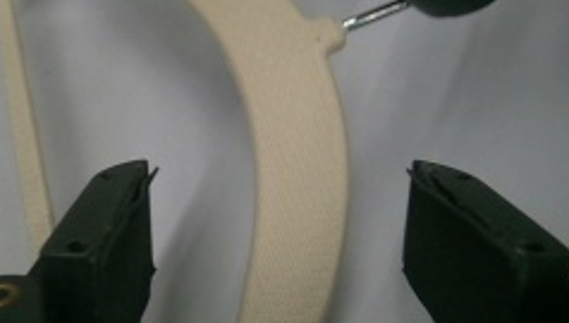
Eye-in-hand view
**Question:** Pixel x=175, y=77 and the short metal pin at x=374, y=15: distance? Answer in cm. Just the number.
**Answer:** 5.6

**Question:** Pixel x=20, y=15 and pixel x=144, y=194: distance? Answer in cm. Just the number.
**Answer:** 9.1

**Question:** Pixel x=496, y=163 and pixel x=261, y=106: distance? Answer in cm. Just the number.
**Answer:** 6.1

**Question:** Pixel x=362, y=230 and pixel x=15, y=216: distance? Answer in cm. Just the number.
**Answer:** 8.3

